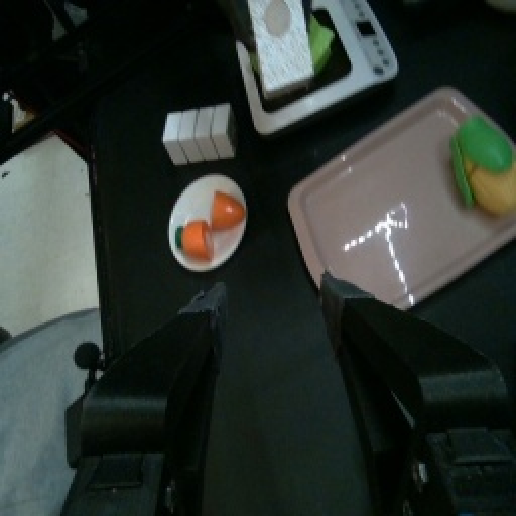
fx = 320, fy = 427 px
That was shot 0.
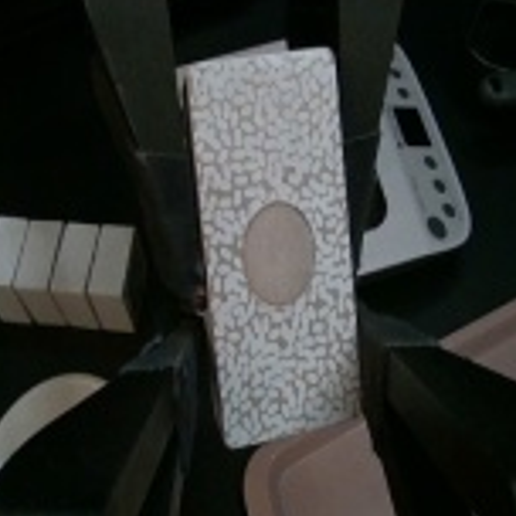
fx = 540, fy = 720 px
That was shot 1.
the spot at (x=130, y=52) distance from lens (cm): 12.3
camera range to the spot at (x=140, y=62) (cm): 12.3
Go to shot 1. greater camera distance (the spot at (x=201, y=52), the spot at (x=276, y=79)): spot at (x=201, y=52)
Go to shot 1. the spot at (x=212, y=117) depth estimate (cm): 11.5
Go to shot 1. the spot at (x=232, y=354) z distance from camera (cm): 11.7
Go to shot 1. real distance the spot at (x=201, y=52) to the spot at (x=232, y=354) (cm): 27.2
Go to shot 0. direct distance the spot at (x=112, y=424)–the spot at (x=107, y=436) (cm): 0.2
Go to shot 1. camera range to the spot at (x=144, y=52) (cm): 12.3
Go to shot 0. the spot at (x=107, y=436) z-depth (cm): 5.8
